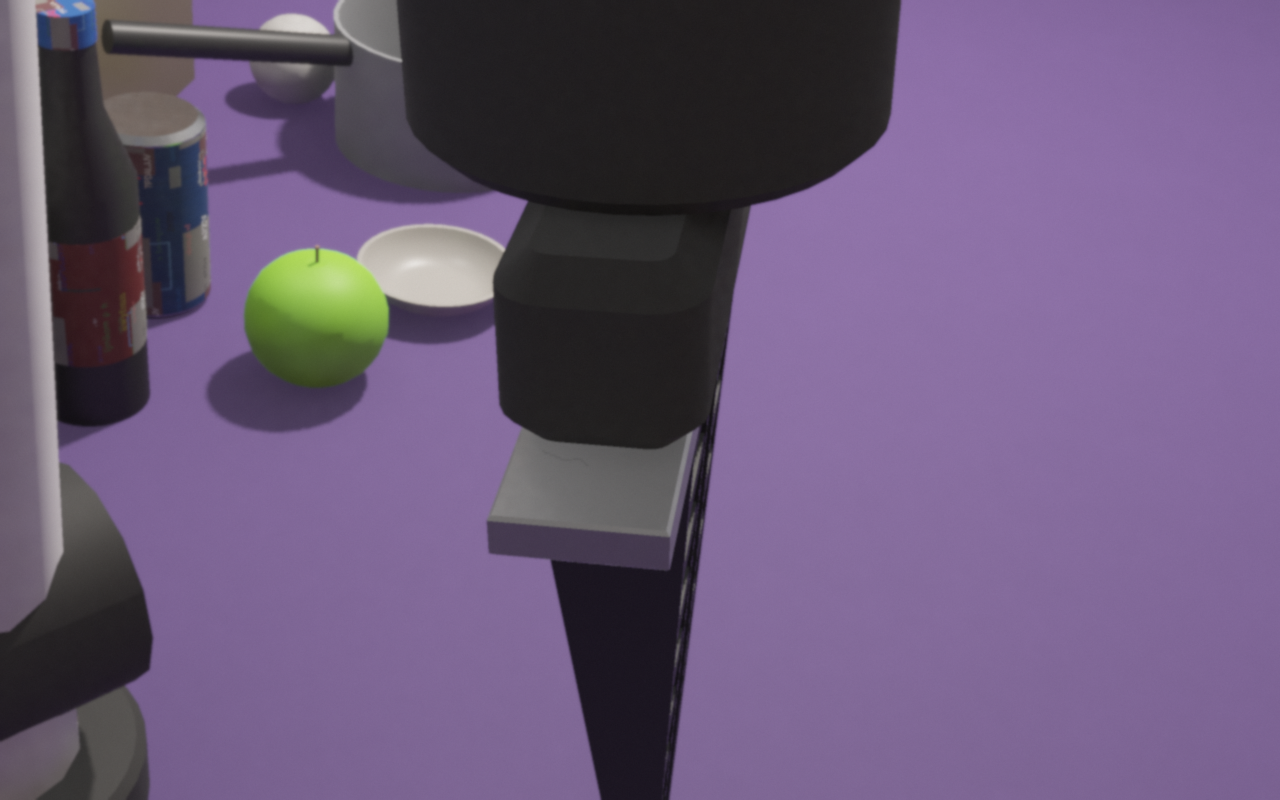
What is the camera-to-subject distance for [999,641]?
830 millimetres

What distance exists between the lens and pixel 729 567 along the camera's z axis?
33.50 inches

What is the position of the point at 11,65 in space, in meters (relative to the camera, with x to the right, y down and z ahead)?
(-0.176, -0.094, 0.449)

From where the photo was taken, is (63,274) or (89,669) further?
(63,274)

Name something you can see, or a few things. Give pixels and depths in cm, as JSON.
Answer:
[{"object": "bowl", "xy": [433, 268], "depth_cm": 105.3}, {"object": "bottle", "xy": [89, 229], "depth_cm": 81.2}]

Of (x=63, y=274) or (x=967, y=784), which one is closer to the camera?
(x=967, y=784)

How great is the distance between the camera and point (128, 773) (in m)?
0.647

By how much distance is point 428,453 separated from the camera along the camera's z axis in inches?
35.37

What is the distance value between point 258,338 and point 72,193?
13.9 centimetres

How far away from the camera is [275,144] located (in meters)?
1.175

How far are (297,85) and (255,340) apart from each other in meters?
0.359

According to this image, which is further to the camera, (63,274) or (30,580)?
(63,274)

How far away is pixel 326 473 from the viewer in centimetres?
87.3

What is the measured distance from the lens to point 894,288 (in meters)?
1.116

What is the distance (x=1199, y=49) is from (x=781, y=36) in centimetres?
151.8

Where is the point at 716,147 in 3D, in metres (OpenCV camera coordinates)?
(0.009, -0.031, 0.194)

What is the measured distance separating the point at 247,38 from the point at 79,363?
308 mm

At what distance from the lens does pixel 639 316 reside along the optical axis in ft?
0.623
